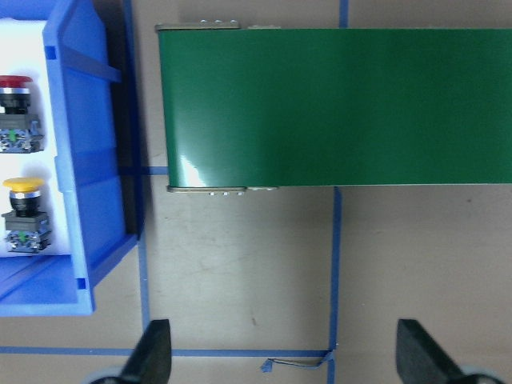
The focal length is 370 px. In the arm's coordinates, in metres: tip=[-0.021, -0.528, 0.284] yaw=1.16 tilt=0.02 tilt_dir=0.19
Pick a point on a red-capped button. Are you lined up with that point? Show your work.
Red-capped button: pixel (8, 80)
Going straight down, the gripper lands at: (267, 209)
Offset right in the picture: about -0.252 m
Offset up in the picture: about 0.145 m
Picture right, in the arm's axes = (cos(yaw), sin(yaw)) = (cos(1.16), sin(1.16)) = (0.399, 0.917)
Picture up, in the arm's axes = (-sin(yaw), cos(yaw)) = (-0.917, 0.399)
Move = offset right * picture right + offset up * picture up = -0.252 * (0.399, 0.917) + 0.145 * (-0.917, 0.399) = (-0.234, -0.173) m
Target = tip + move = (-0.021, -0.528) + (-0.234, -0.173) = (-0.255, -0.701) m
Distance to move = sqrt((-0.234)^2 + (-0.173)^2) = 0.291 m
Lined up (within 0.02 m)? 0.291 >= 0.02, so no
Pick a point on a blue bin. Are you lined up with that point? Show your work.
Blue bin: pixel (40, 286)
Going straight down, the gripper lands at: (267, 209)
Offset right in the picture: about -0.223 m
Offset up in the picture: about -0.054 m
Picture right, in the arm's axes = (cos(yaw), sin(yaw)) = (cos(1.16), sin(1.16)) = (0.399, 0.917)
Picture up, in the arm's axes = (-sin(yaw), cos(yaw)) = (-0.917, 0.399)
Move = offset right * picture right + offset up * picture up = -0.223 * (0.399, 0.917) + (-0.054) * (-0.917, 0.399) = (-0.039, -0.226) m
Target = tip + move = (-0.021, -0.528) + (-0.039, -0.226) = (-0.060, -0.754) m
Distance to move = sqrt((-0.039)^2 + (-0.226)^2) = 0.229 m
Lined up (within 0.02 m)? 0.229 >= 0.02, so no
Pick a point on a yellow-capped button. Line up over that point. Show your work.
Yellow-capped button: pixel (20, 184)
Going straight down, the gripper lands at: (267, 209)
Offset right in the picture: about -0.258 m
Offset up in the picture: about 0.042 m
Picture right, in the arm's axes = (cos(yaw), sin(yaw)) = (cos(1.16), sin(1.16)) = (0.399, 0.917)
Picture up, in the arm's axes = (-sin(yaw), cos(yaw)) = (-0.917, 0.399)
Move = offset right * picture right + offset up * picture up = -0.258 * (0.399, 0.917) + 0.042 * (-0.917, 0.399) = (-0.141, -0.220) m
Target = tip + move = (-0.021, -0.528) + (-0.141, -0.220) = (-0.162, -0.748) m
Distance to move = sqrt((-0.141)^2 + (-0.220)^2) = 0.261 m
Lined up to begin with (within 0.02 m)? 0.261 >= 0.02, so no
